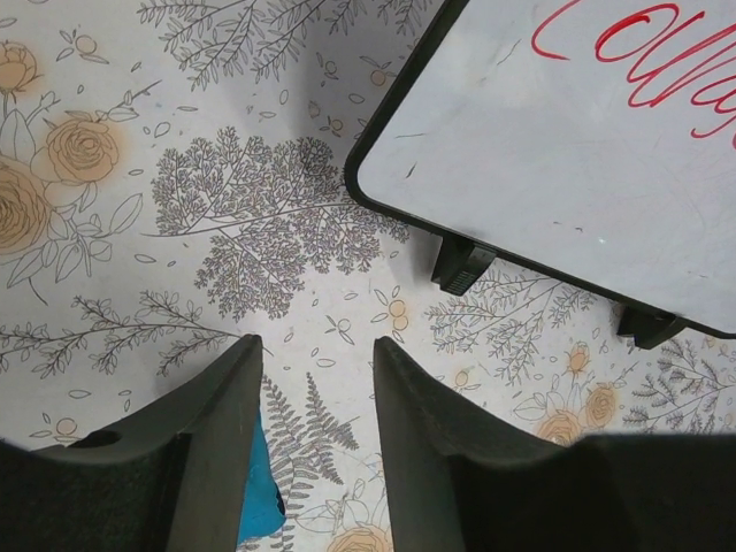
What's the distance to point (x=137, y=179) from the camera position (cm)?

20.3

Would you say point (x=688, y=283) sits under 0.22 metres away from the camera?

no

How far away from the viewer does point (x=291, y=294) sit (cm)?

23.5

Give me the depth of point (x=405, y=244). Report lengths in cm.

26.3

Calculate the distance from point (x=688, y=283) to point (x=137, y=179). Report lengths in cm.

28.7

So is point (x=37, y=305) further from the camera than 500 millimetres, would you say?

no

